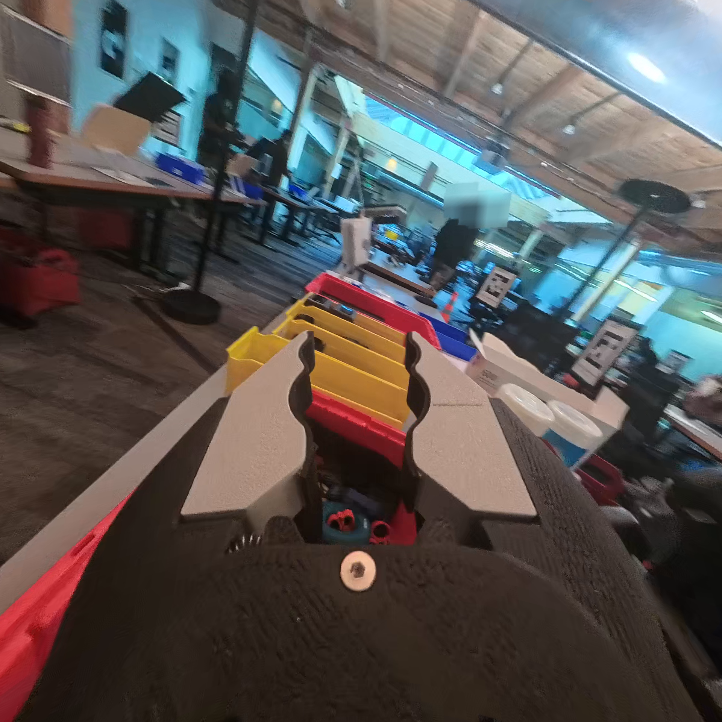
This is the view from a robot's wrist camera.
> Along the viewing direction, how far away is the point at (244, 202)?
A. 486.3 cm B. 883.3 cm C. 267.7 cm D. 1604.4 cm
C. 267.7 cm
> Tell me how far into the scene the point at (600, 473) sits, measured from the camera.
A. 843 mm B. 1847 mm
A. 843 mm
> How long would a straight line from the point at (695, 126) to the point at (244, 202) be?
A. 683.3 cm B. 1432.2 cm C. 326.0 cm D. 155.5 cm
C. 326.0 cm
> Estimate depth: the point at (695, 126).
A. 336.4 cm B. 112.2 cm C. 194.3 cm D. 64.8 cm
C. 194.3 cm
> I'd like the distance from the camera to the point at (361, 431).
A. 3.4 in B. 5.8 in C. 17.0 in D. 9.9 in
C. 17.0 in
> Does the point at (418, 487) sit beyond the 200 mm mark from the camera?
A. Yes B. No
B. No
